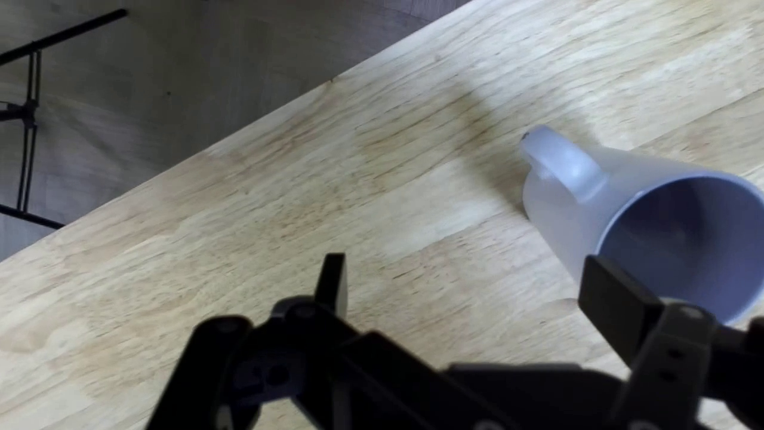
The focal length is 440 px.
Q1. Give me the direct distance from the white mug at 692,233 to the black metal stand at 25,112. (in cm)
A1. The straight-line distance between the white mug at 692,233 and the black metal stand at 25,112 is 117.5 cm.

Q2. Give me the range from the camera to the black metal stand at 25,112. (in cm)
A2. The distance between the lens and the black metal stand at 25,112 is 92.5 cm.

